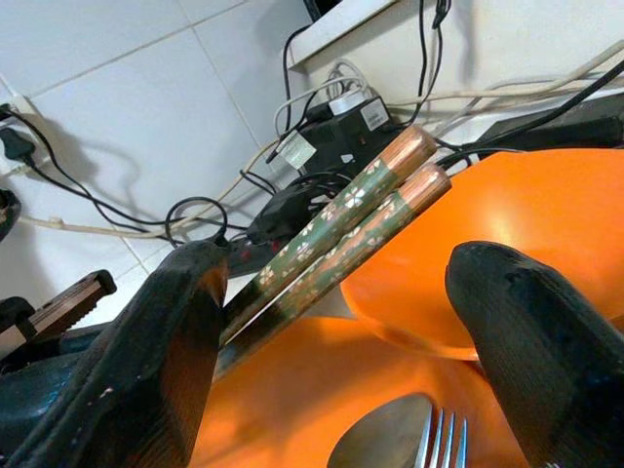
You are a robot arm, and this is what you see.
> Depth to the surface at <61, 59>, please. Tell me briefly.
From the viewpoint of this photo, the surface at <61, 59> is 56.0 centimeters away.
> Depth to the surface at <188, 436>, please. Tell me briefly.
From the viewpoint of this photo, the surface at <188, 436> is 7.0 centimeters away.
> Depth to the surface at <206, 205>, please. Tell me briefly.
From the viewpoint of this photo, the surface at <206, 205> is 66.9 centimeters away.
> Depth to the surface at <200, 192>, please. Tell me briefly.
From the viewpoint of this photo, the surface at <200, 192> is 67.4 centimeters away.
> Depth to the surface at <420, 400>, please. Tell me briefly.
From the viewpoint of this photo, the surface at <420, 400> is 19.6 centimeters away.
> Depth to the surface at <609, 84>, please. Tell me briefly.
From the viewpoint of this photo, the surface at <609, 84> is 34.3 centimeters away.
